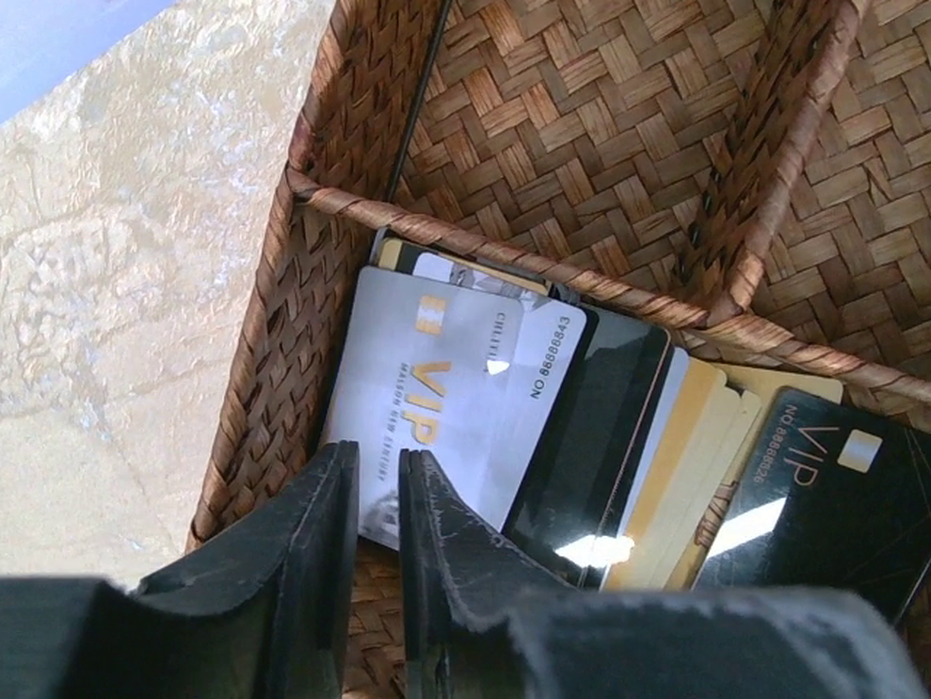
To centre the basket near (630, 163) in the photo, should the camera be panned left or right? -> right
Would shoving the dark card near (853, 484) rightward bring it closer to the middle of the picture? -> no
